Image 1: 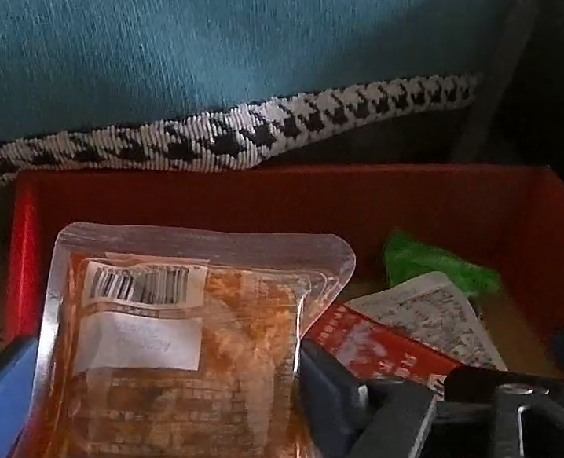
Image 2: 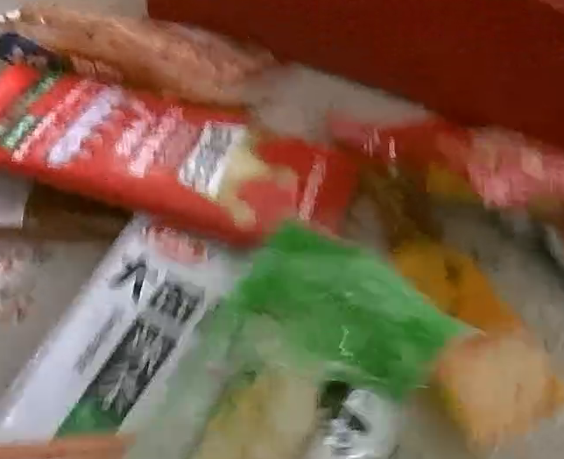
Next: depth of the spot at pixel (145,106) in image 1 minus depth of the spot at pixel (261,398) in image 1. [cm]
It's 7.1 centimeters farther away.
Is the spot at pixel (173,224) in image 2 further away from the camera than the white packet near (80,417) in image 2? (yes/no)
Yes
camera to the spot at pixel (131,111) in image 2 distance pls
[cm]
Maybe 21.8 centimeters.
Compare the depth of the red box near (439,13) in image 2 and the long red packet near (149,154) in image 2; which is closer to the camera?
It looks like the long red packet is nearer.
